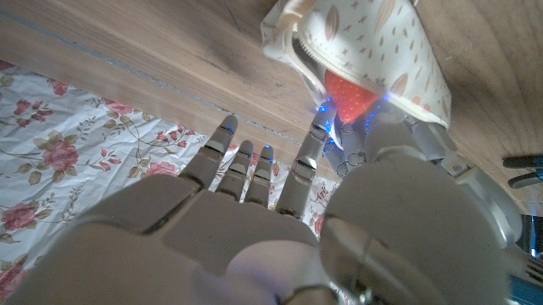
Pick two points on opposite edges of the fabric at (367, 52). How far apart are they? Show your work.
Actual size ≈ 12.4 cm
Edge pixels: (262, 34), (438, 65)
Size in the image = √((438 - 262)² + (65 - 34)²) = 179 px
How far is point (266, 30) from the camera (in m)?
0.14
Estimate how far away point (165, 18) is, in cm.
15.7
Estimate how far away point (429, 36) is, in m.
0.12
